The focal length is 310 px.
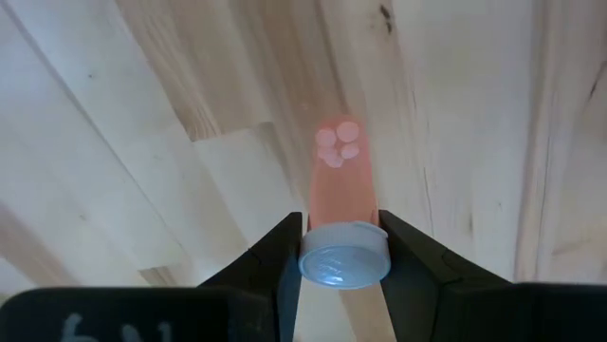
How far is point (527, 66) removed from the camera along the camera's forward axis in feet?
0.412

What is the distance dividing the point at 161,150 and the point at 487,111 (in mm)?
159

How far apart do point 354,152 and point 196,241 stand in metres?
0.135

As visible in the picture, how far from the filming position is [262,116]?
14.5 cm

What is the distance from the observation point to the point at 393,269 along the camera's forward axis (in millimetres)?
84

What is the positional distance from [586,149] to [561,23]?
0.065 meters

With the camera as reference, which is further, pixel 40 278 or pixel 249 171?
pixel 40 278

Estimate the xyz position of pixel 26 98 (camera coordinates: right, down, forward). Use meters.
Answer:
(-0.136, -0.036, 0.147)

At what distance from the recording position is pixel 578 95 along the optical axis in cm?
13.1

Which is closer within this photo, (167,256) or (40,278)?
(167,256)

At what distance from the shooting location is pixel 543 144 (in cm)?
14.4

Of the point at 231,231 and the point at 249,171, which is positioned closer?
the point at 249,171

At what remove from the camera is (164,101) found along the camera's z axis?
5.66 inches

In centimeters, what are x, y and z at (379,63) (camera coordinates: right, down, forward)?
(3.0, -4.6, 12.9)

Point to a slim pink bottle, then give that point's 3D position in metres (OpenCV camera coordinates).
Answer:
(341, 194), at (0.010, 0.007, 0.095)

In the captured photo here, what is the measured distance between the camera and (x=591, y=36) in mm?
118

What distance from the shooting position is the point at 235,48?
0.423 feet

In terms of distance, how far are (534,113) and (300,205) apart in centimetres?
12.1
